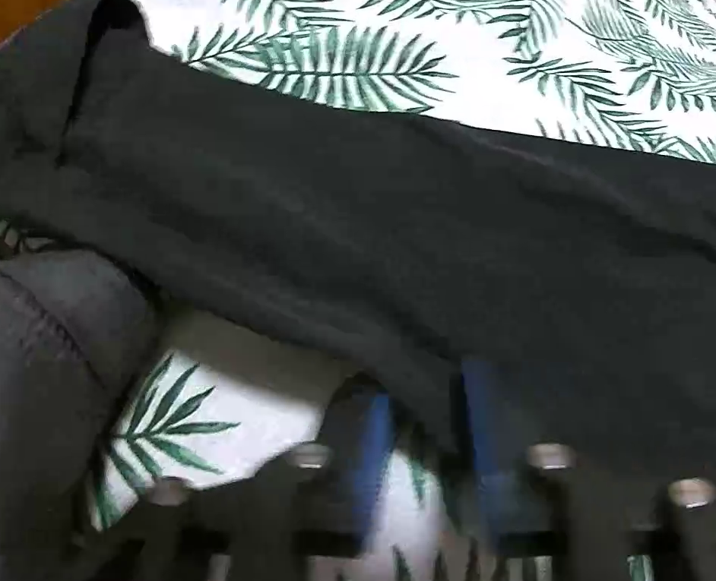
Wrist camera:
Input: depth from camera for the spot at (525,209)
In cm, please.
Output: About 13.0cm.
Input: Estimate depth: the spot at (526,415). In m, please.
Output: Somewhere near 0.091m.
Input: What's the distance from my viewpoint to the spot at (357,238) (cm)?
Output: Estimated at 11.9cm.
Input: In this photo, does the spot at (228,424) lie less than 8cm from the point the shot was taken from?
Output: No.
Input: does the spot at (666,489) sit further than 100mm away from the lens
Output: No.
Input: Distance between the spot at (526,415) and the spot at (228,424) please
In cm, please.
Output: It comes to 7.1cm.
